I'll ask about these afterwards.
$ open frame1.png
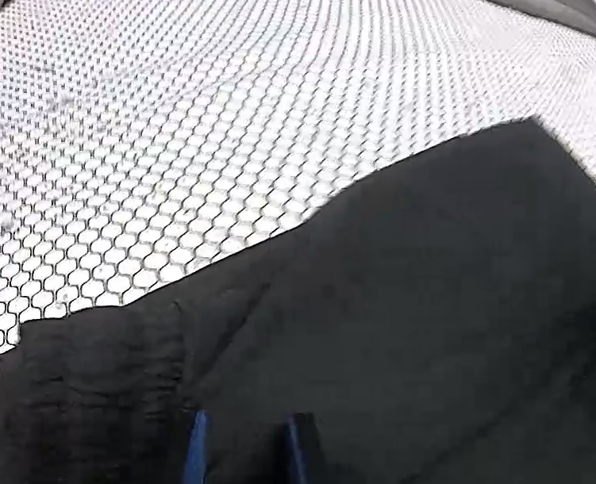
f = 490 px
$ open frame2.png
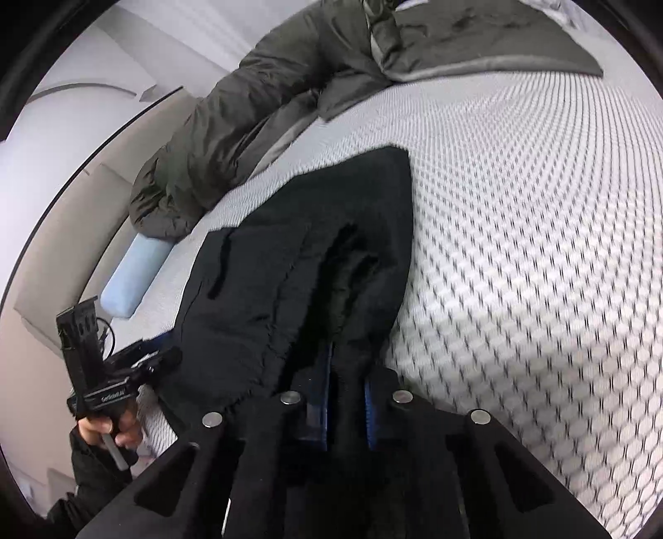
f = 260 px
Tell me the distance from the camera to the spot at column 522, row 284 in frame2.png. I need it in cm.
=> about 10.3 centimeters
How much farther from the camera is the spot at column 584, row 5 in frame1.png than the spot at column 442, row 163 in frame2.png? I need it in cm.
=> 29.4 centimeters
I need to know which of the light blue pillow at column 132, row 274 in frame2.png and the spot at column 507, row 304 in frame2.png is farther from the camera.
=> the light blue pillow at column 132, row 274 in frame2.png
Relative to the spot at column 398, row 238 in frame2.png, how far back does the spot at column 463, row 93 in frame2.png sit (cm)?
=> about 10.1 centimeters
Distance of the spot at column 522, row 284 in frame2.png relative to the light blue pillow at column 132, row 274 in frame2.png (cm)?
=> about 96.9 centimeters
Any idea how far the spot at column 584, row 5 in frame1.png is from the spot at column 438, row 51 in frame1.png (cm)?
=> about 33.1 centimeters
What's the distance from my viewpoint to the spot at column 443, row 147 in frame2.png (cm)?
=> about 20.6 centimeters
